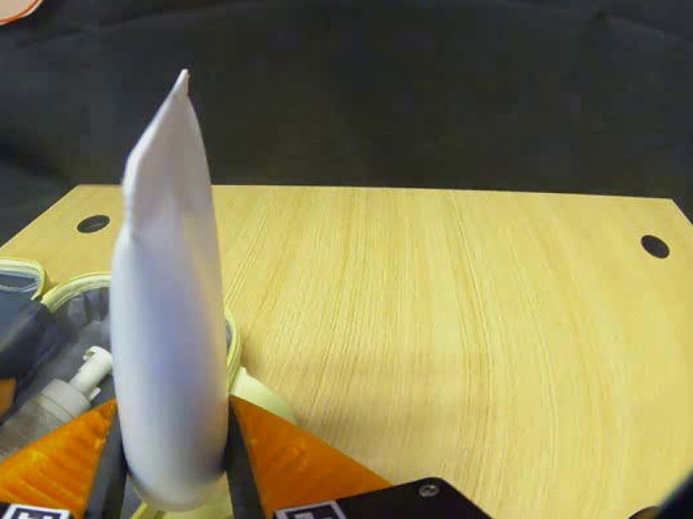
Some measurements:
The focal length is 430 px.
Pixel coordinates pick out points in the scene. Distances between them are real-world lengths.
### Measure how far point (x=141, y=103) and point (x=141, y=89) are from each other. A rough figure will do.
Approximately 26 mm.

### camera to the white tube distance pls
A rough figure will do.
The depth is 87 mm.

